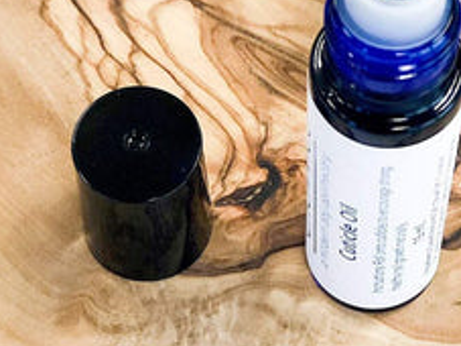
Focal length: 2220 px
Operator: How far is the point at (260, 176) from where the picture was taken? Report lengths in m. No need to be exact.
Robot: around 0.35m
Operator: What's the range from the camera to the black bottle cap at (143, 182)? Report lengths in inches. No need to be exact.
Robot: around 13in
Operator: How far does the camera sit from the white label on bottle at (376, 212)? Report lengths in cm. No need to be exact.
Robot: around 31cm
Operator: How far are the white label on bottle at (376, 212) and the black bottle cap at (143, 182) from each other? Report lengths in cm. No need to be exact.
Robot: around 4cm
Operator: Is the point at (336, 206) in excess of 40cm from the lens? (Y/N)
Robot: N
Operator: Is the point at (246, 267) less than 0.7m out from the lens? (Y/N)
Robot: Y
